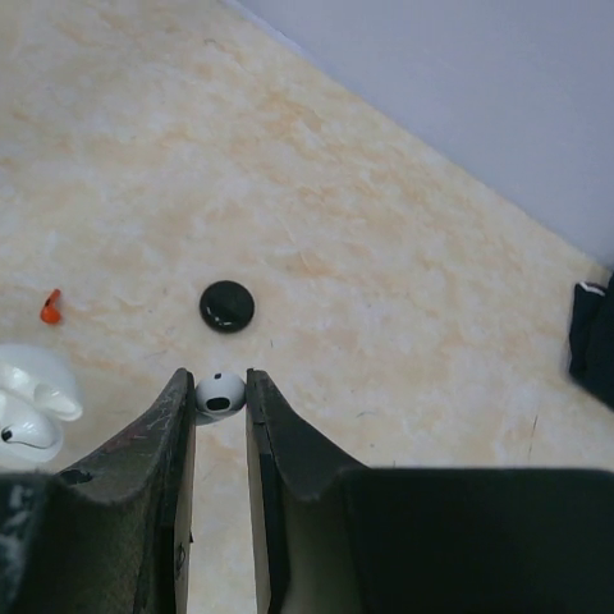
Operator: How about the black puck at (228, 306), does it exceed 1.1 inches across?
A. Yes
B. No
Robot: A.
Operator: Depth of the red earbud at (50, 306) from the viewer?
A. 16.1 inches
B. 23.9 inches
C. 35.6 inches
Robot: A.
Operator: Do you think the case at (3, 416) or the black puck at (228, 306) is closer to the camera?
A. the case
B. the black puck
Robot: A.
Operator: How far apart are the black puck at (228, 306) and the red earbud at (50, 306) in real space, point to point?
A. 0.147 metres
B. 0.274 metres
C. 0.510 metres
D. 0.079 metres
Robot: A.
